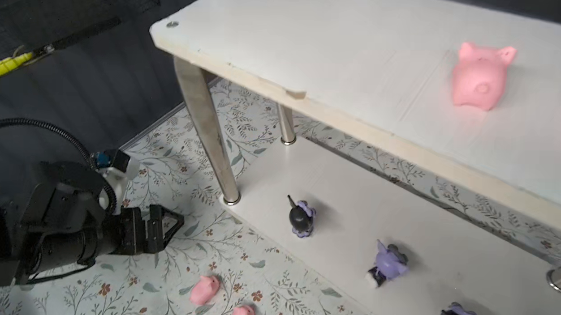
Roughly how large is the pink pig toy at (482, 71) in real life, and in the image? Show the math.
Physical span ≈ 3.9 cm
Edges: (476, 106), (487, 47)
Apparent span = √((487 - 476)² + (106 - 47)²) = 60 px
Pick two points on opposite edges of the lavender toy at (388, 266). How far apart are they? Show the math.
Physical span ≈ 5.0 cm
Edges: (384, 281), (395, 245)
Apparent span = √((395 - 384)² + (281 - 245)²) = 38 px
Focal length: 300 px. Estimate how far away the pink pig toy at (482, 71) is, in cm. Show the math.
Depth = focal length × physical span / apparent span = 300 × 3.9 / 60 = 19.5 cm
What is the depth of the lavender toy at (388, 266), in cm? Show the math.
Depth = focal length × physical span / apparent span = 300 × 5.0 / 38 = 39.5 cm
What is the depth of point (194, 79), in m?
0.340
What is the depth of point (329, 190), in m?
0.515
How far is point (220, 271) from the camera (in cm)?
50.7
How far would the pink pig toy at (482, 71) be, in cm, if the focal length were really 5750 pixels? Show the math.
Depth = focal length × physical span / apparent span = 5750 × 3.9 / 60 = 373.8 cm
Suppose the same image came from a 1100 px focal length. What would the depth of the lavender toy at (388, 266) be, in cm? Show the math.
Depth = focal length × physical span / apparent span = 1100 × 5.0 / 38 = 144.7 cm
